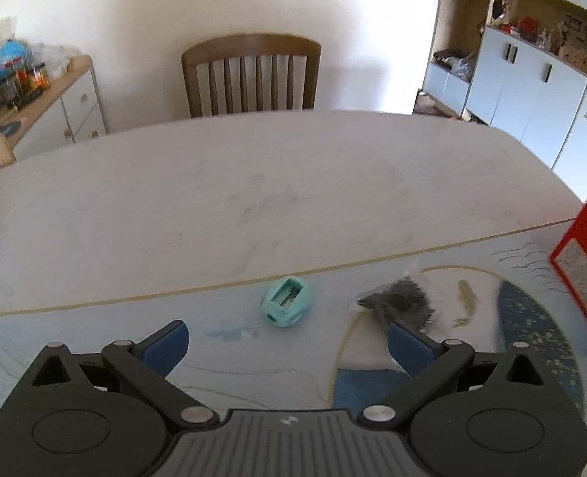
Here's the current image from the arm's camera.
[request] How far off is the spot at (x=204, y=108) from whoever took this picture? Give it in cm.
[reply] It's 95.5 cm away.
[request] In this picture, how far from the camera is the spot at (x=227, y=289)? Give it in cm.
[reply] Around 23.2 cm.
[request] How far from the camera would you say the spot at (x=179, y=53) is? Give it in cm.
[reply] The camera is 85.6 cm from the spot at (x=179, y=53).
